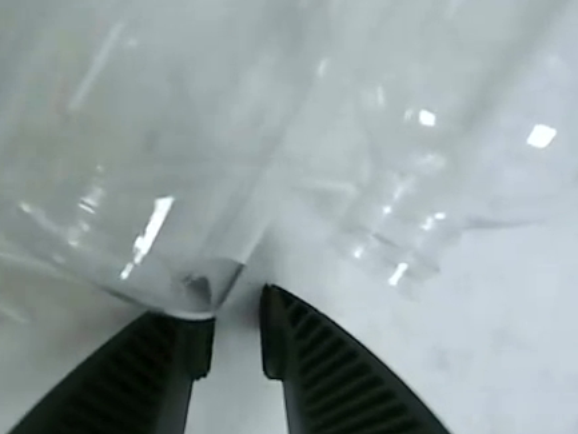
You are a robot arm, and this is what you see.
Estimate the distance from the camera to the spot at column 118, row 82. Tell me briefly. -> Maybe 12.7 cm.
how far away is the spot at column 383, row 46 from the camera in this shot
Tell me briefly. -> Maybe 14.0 cm.
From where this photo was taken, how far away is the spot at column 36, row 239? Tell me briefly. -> Roughly 13.1 cm.
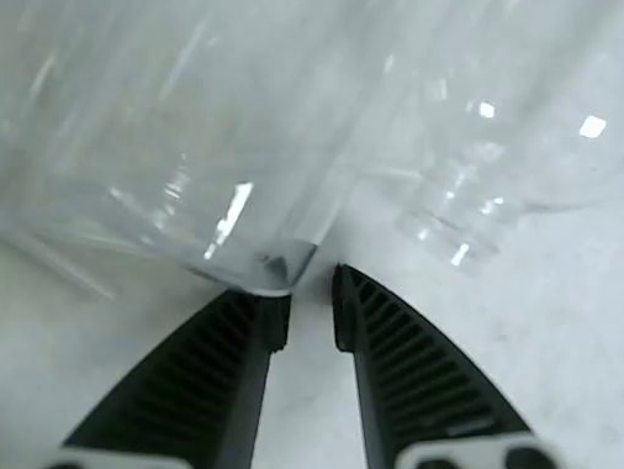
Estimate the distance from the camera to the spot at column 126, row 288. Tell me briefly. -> Maybe 15.0 cm.
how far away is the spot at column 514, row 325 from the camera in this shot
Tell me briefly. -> Maybe 16.8 cm.
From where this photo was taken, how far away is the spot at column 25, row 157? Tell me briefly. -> Roughly 13.8 cm.
